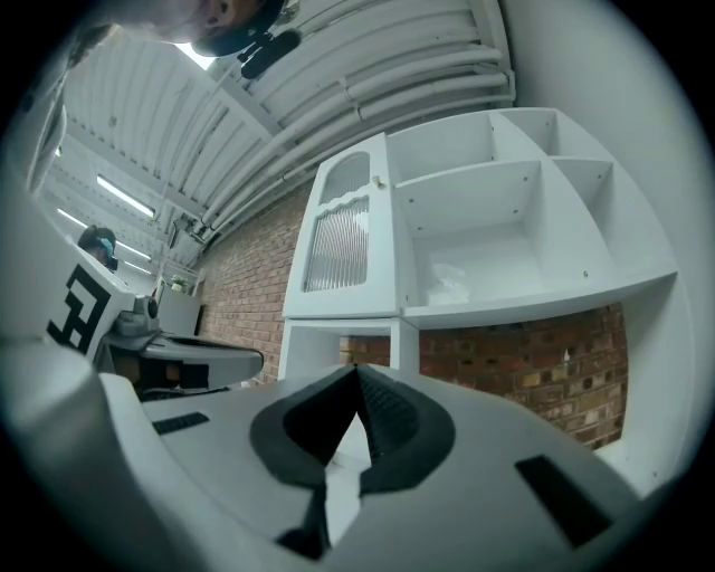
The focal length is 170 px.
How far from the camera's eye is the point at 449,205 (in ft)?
1.329

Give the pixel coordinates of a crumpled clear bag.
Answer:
(447, 279)

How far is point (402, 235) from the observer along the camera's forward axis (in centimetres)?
37.8

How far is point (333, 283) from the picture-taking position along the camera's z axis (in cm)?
36.5

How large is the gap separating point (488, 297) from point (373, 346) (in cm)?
39.5

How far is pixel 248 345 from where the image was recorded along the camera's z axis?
93.7 centimetres

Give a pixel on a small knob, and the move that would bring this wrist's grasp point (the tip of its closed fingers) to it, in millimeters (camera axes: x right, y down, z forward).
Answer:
(379, 183), offset (64, -302, 274)

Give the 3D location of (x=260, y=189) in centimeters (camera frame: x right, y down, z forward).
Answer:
(-90.8, -90.5, 136.2)

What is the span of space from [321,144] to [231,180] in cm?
93.5

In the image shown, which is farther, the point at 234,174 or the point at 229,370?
the point at 234,174

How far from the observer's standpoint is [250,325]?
3.245 feet

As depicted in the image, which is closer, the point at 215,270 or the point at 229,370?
the point at 229,370

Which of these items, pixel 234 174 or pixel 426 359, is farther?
pixel 234 174

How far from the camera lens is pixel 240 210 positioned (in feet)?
5.100

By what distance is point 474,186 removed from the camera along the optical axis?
1.096ft

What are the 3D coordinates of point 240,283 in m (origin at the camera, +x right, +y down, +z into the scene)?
(-0.966, -0.009, 1.255)

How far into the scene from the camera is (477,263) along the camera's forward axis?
17.25 inches

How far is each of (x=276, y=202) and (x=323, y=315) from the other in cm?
160.6

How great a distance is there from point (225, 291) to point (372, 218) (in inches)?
66.09
